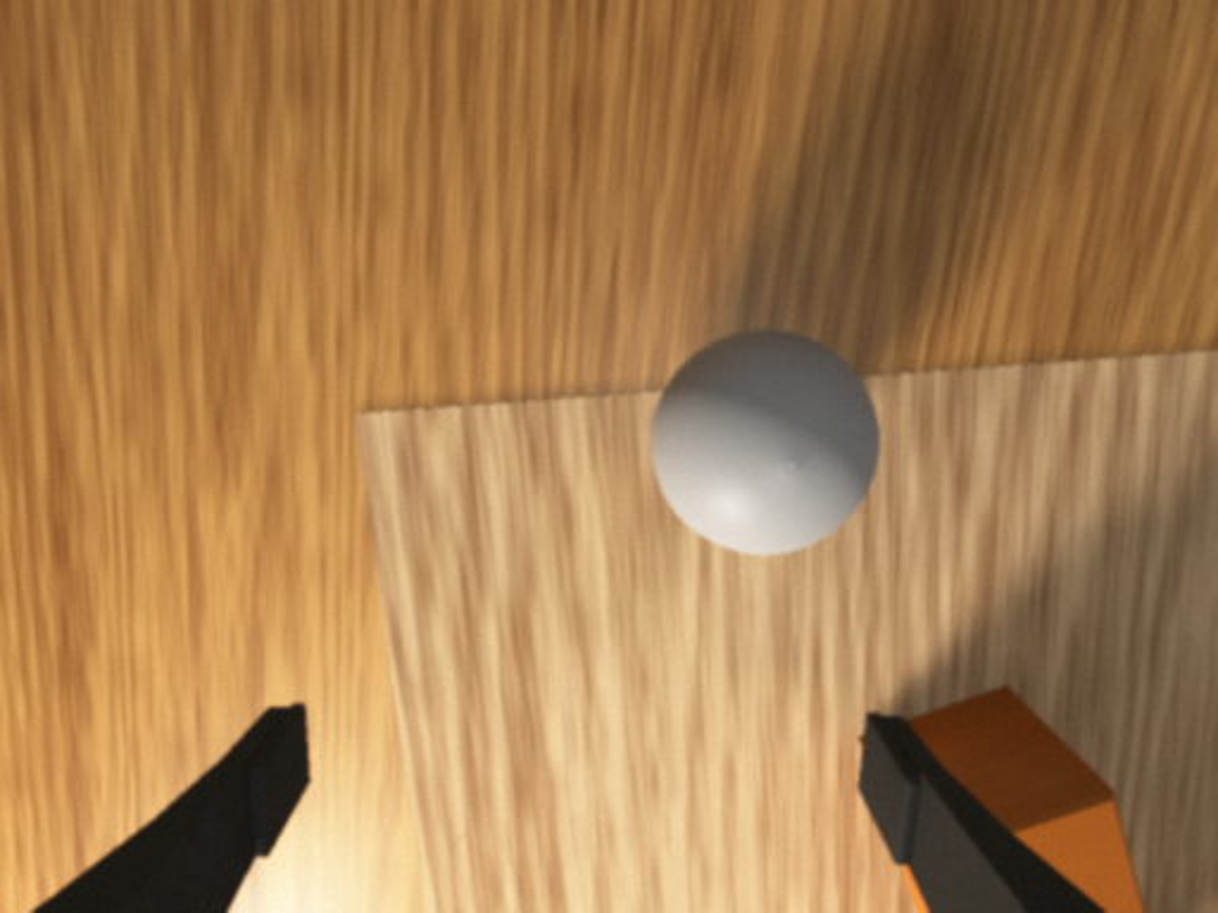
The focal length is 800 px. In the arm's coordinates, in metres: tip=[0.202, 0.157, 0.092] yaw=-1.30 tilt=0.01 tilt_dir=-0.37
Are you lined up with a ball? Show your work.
Ball: pixel (764, 441)
Spot straight below the gripper: (588, 496)
Offset right in the image ≈ 0.038 m
Offset up in the image ≈ 0.029 m
Image right, in the arm's axes = (cos(yaw), sin(yaw)) = (cos(-1.30), sin(-1.30)) = (0.267, -0.964)
Image up, in the arm's axes = (-sin(yaw), cos(yaw)) = (0.964, 0.267)
Move = offset right × image right + offset up × image up = 0.038 × (0.267, -0.964) + 0.029 × (0.964, 0.267) = (0.038, -0.029) m
Target = tip + move = (0.202, 0.157) + (0.038, -0.029) = (0.240, 0.128) m
Distance to move = √(0.038² + (-0.029)²) = 0.048 m
Lined up (within 0.02 m)? 0.048 ≥ 0.02, so no
